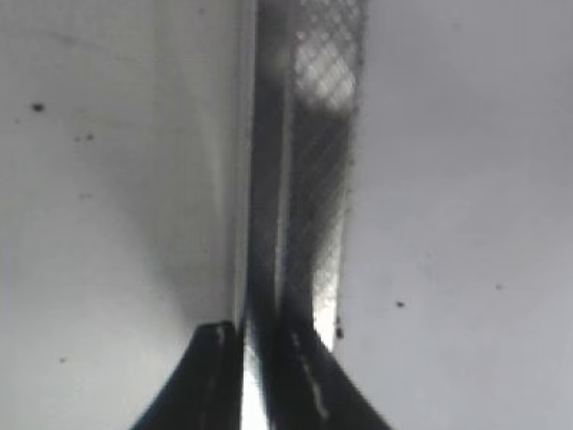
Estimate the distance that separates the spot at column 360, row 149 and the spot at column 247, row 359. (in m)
0.040 m

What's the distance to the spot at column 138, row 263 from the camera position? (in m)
0.111 m

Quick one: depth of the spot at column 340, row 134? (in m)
0.105 m

